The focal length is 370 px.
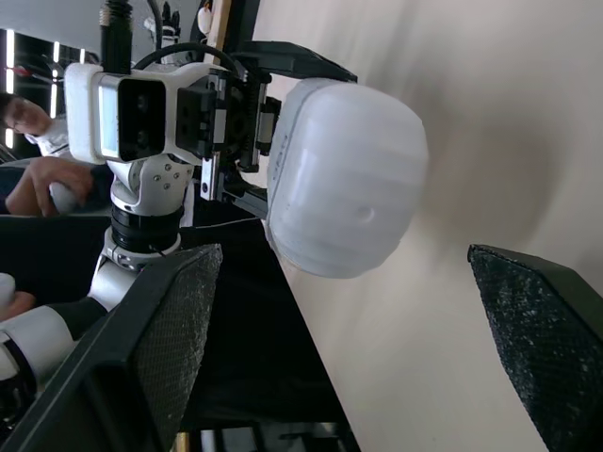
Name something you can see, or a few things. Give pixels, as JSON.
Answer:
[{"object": "person", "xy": [55, 137]}]

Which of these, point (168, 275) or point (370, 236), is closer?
point (168, 275)

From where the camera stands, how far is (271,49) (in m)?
0.177

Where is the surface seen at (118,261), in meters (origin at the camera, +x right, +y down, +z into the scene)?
(-0.176, 0.032, 0.345)

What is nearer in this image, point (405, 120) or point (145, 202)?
point (405, 120)

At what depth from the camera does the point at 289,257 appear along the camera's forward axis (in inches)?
4.62

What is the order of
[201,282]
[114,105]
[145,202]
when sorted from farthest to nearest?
[145,202] > [114,105] > [201,282]

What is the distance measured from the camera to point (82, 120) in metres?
0.168

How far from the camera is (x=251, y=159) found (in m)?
0.229

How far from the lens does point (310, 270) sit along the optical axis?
0.387ft

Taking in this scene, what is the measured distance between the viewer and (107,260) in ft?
1.168

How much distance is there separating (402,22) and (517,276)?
183 millimetres

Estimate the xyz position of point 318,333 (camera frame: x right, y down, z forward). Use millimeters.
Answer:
(12, 84, 288)

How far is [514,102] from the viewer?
134 millimetres

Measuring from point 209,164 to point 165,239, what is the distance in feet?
0.508

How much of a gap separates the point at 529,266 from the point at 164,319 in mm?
72

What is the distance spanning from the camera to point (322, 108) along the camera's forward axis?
0.336 feet

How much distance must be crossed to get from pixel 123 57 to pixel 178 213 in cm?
18.1
